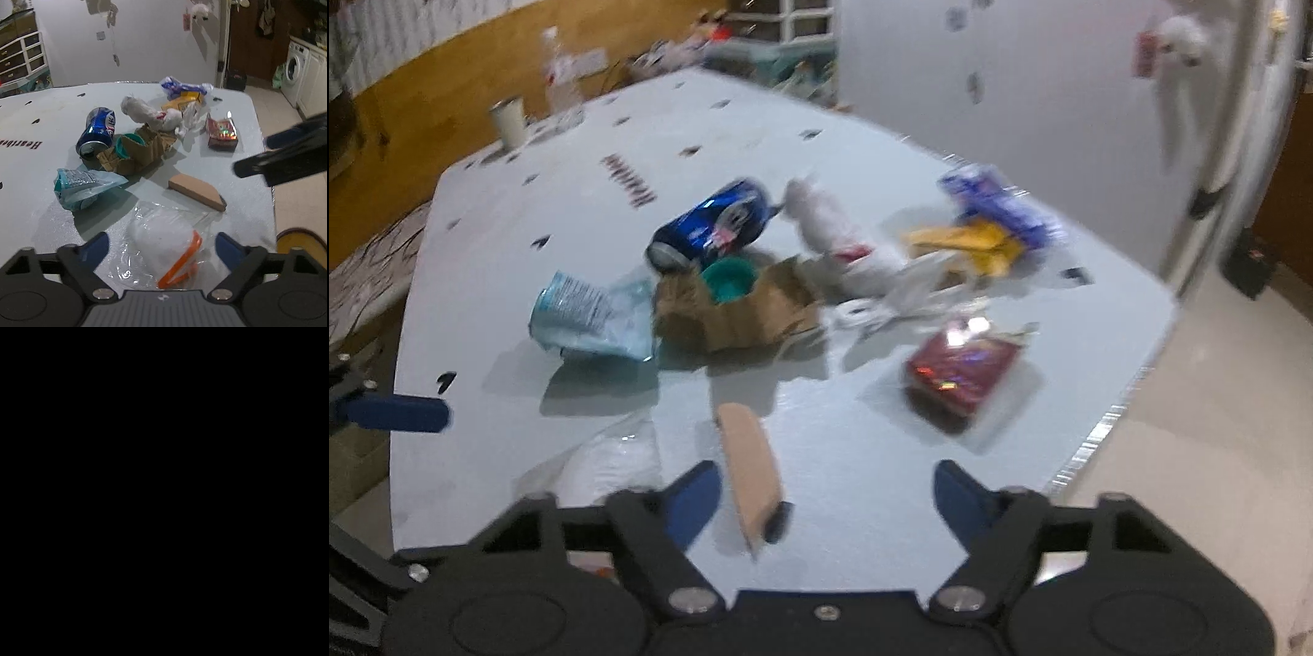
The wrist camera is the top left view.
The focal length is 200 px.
> Is the blue drink can located at [97, 133] less than 700 mm from the camera? Reply YES or NO.
YES
> What's the z-distance of the orange strip located at [181, 262] from the camera? Roughly is fine.
Roughly 179 mm.
> From the camera, how far is pixel [106, 124]? Roughly is fine.
That's 347 mm.
